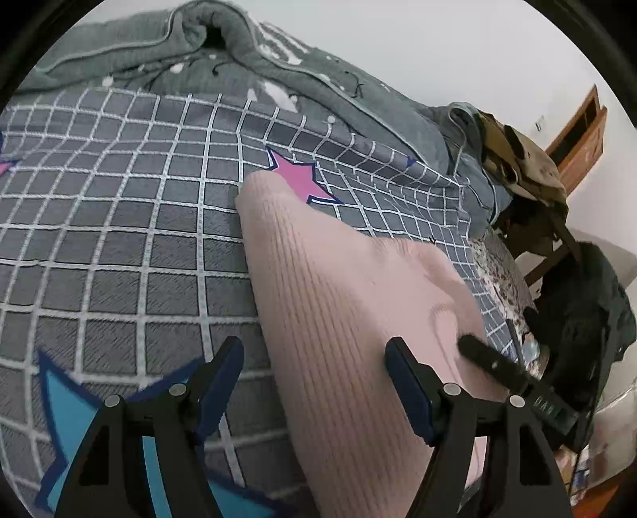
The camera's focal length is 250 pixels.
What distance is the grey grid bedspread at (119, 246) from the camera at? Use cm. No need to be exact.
In this image, the depth of the grey grid bedspread at (119, 246) is roughly 14 cm.

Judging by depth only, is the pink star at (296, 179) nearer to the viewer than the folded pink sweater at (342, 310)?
no

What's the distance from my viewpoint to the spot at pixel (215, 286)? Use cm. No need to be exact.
From the lens, the spot at pixel (215, 286) is about 17 cm away.

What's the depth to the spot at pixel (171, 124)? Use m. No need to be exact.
The spot at pixel (171, 124) has a depth from the camera of 0.24 m.

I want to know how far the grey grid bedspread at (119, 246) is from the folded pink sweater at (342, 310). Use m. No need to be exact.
The grey grid bedspread at (119, 246) and the folded pink sweater at (342, 310) are 0.17 m apart.

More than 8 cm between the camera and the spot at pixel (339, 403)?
yes

